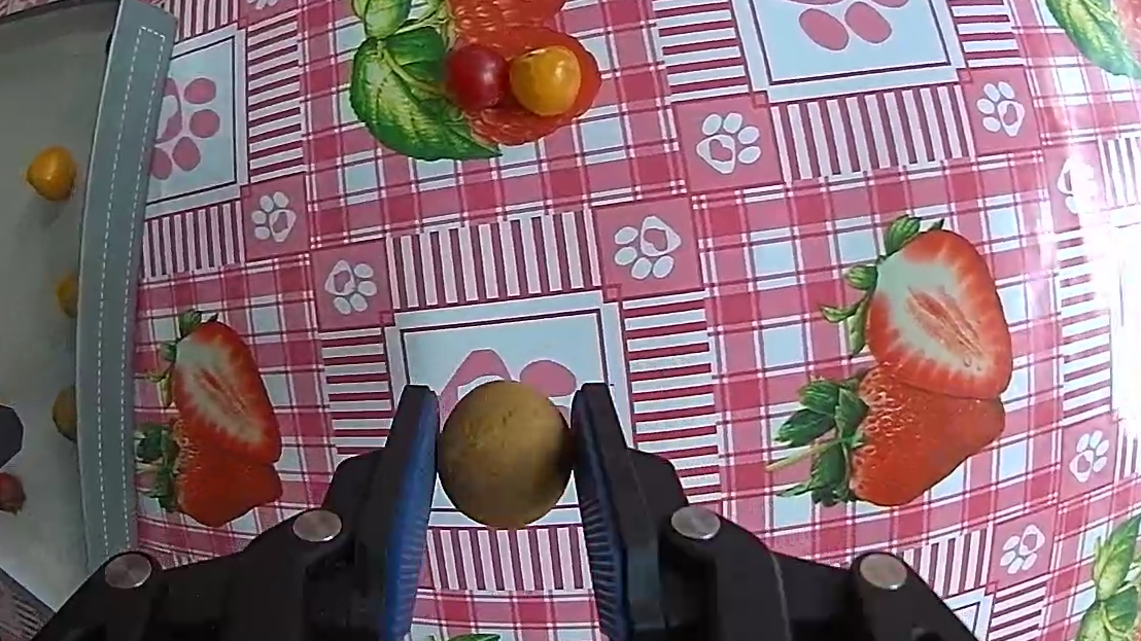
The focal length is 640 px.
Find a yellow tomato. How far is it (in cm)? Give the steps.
Location: (545, 82)
Edges: (510, 81), (582, 81)
Apparent size = 582 - 510 = 72 px
Physical size ~ 2.1 cm
Depth = focal length * physical size / apparent size = 640 * 2.1 / 72 = 18.7 cm
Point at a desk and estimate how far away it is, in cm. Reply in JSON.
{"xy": [877, 180], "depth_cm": 17.0}
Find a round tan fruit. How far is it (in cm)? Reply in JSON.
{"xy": [504, 455], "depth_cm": 11.0}
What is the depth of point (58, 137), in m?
0.256
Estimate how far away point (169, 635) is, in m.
0.059
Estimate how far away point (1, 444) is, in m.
0.155
